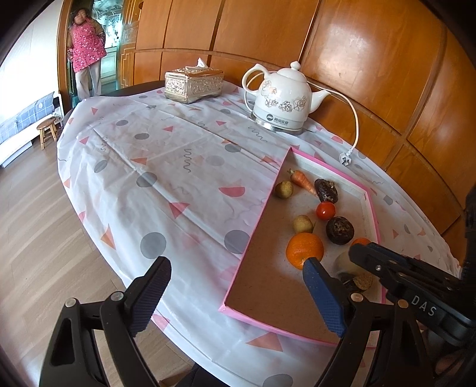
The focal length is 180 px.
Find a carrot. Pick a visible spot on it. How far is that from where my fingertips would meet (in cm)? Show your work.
Where the fingertips would meet: at (236, 255), depth ≈ 13.1 cm
Carrot: at (298, 178), depth ≈ 27.8 cm
Forward = object depth − fingertip depth = 27.8 − 13.1 = 14.7 cm
Right of the fingertips ≈ 9.9 cm
Down from the fingertips ≈ -8.2 cm
Straight-line distance = √(forward² + right² + down²) = √(14.7² + 9.9² + (-8.2)²) = 19.5 cm
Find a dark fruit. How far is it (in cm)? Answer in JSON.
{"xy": [339, 230], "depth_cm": 21.2}
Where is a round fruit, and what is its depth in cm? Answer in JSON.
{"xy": [305, 245], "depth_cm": 16.8}
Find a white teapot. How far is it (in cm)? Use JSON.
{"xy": [285, 101], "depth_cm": 36.9}
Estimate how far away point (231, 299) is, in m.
0.154
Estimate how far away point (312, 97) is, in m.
0.379
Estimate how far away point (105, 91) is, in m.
1.696
